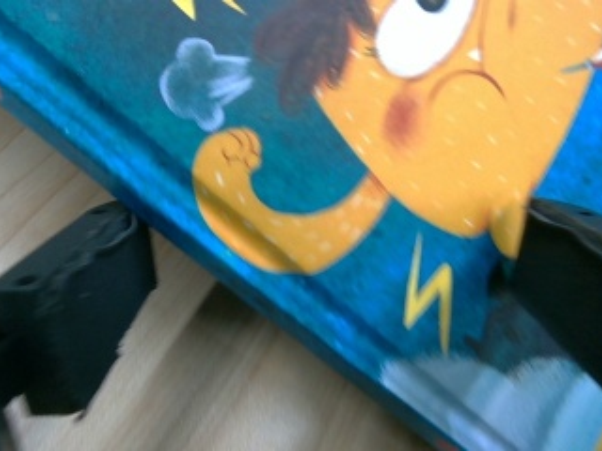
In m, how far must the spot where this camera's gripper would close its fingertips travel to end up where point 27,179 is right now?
0.100

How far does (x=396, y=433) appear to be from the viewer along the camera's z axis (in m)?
0.116

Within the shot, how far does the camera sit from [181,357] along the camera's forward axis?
0.367ft

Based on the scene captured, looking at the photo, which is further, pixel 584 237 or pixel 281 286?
pixel 281 286

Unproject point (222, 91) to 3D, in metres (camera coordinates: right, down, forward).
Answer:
(-0.016, -0.028, 0.084)

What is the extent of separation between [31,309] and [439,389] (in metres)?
0.088

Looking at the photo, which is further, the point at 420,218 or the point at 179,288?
the point at 179,288

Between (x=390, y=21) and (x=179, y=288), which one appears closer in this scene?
(x=390, y=21)

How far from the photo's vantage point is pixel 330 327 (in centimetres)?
9.3

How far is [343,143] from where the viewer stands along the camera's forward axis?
0.285ft

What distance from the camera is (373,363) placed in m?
0.095

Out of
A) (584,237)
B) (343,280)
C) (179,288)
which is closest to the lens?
(584,237)

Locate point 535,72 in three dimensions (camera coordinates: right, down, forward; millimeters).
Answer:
(54, -36, 94)

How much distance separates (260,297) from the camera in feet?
0.305

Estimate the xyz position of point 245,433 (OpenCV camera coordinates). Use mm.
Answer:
(-14, 54, 106)

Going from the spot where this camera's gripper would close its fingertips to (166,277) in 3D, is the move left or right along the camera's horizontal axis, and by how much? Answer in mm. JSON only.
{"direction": "left", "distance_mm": 51}

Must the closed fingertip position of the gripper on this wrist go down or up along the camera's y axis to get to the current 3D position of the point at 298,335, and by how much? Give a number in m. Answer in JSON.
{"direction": "down", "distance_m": 0.024}

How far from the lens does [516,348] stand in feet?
0.309

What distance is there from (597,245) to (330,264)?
0.050 m

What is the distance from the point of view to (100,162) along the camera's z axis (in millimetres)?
87

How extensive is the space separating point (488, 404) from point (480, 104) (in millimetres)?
74

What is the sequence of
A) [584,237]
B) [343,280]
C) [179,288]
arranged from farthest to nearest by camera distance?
[179,288] → [343,280] → [584,237]

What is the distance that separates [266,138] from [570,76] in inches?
2.89

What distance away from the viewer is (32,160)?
5.21 inches

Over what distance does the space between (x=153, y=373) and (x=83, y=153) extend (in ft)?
0.193

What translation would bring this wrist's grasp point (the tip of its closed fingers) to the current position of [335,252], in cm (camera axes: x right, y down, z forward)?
(-0.3, 0.4, -2.3)
